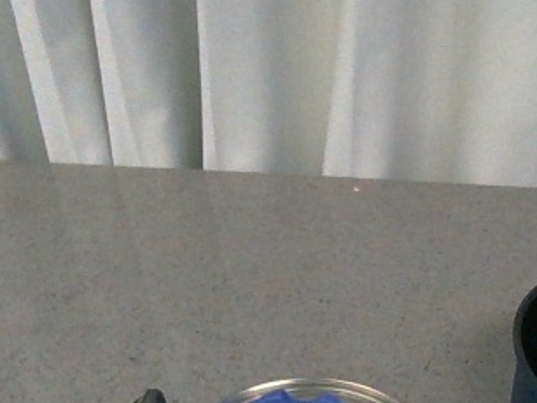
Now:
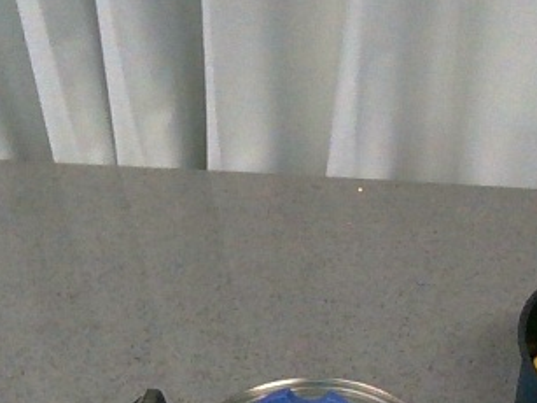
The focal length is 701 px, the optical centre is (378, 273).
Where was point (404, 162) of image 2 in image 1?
[401, 161]
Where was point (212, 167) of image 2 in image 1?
[208, 166]
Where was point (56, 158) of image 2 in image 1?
[52, 158]
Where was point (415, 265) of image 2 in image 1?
[411, 265]
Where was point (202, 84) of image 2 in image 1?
[197, 84]
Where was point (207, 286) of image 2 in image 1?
[202, 286]
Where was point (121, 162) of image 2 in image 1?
[117, 161]
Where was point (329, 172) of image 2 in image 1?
[325, 171]
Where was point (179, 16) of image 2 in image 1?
[174, 16]
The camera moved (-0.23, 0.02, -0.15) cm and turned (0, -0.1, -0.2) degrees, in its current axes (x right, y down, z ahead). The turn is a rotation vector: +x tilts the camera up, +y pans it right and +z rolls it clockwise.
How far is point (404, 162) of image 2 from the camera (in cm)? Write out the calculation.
In image 1: (401, 161)
Lens distortion: small
With the camera's turn undone = (401, 161) rotated by (0, 0.1, 0.2) degrees = (403, 161)
Shift in x = 403 - 404 = -1 px, too small to triangulate
Depth by eye ≈ 74.7 cm
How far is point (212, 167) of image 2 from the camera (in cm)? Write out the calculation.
In image 1: (208, 166)
Lens distortion: small
With the camera's turn undone = (208, 166) rotated by (0, 0.1, 0.2) degrees = (210, 165)
Shift in x = 210 - 212 = -2 px, too small to triangulate
Depth by eye ≈ 72.8 cm
